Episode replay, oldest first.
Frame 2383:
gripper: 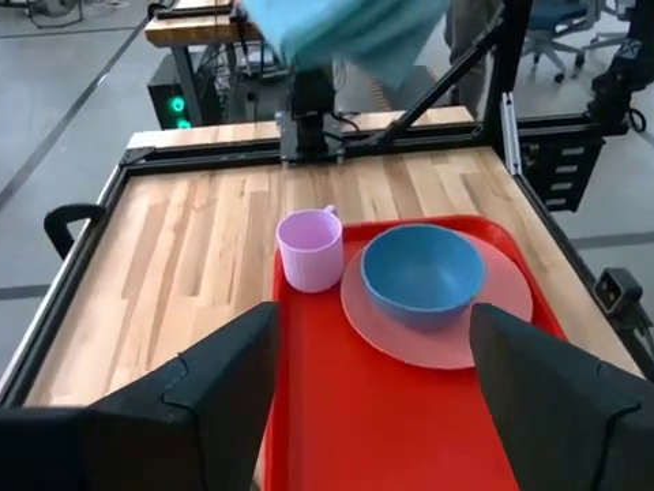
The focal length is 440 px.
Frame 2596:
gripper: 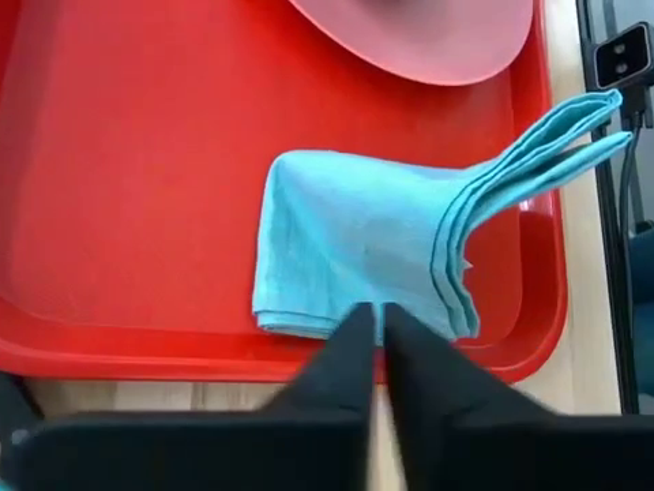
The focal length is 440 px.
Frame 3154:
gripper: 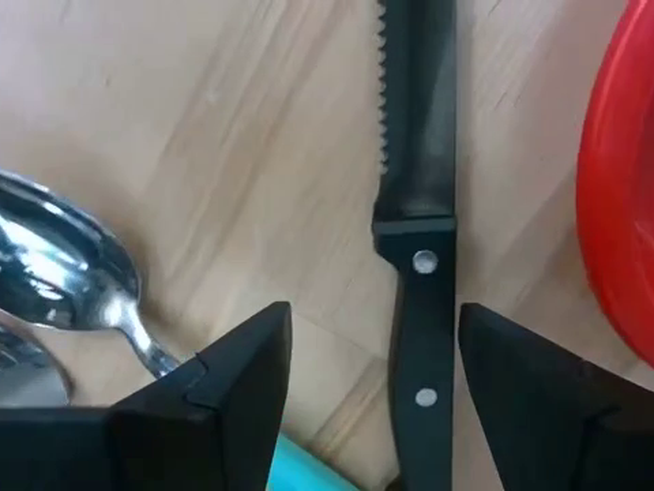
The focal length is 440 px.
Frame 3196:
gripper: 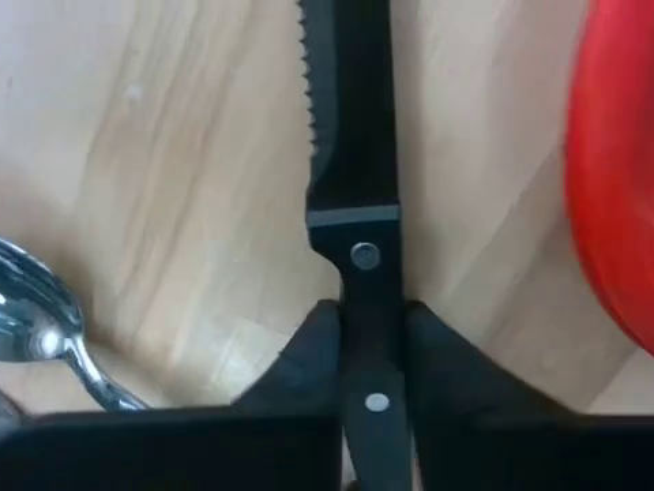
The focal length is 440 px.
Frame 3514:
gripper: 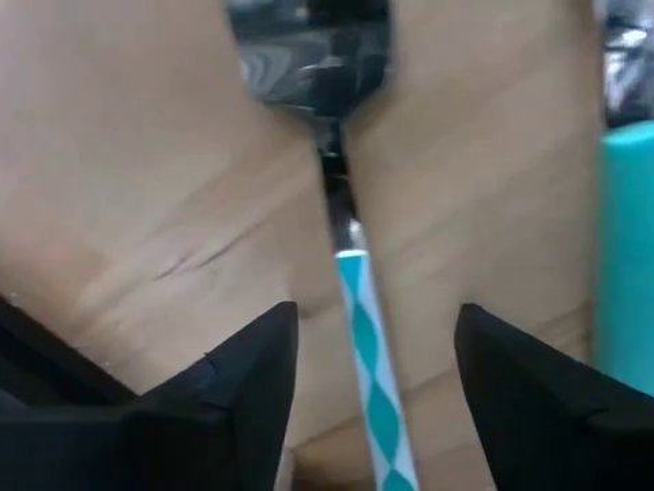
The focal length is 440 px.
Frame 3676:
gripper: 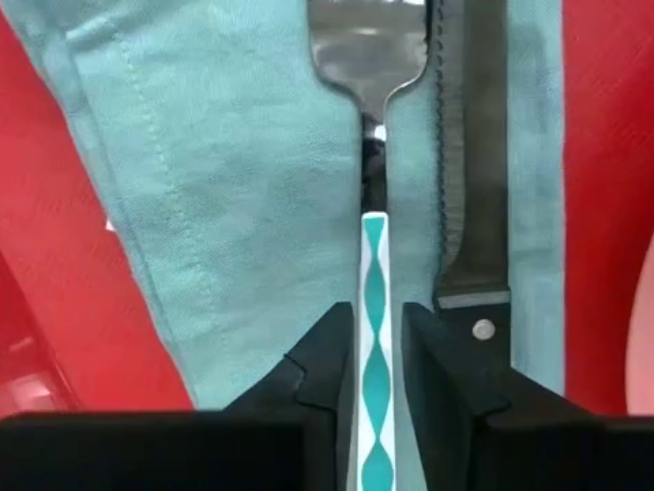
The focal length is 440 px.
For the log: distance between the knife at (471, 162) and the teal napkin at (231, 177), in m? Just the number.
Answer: 0.06
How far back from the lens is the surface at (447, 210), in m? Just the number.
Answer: 0.11
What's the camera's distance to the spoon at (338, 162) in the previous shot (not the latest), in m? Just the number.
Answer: 0.08
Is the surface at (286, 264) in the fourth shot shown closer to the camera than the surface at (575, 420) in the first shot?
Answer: no
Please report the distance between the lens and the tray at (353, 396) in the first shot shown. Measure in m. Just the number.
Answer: 0.49
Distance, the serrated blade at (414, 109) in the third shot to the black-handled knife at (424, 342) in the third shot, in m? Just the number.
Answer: 0.06
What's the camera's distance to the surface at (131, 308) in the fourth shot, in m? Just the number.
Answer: 0.10
